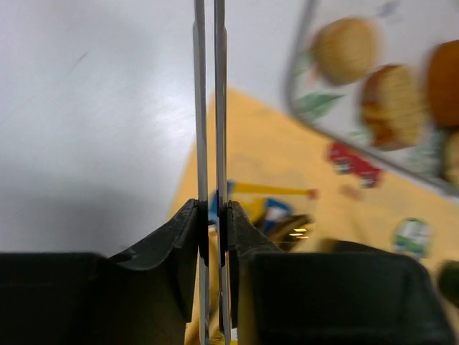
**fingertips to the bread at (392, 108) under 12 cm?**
No

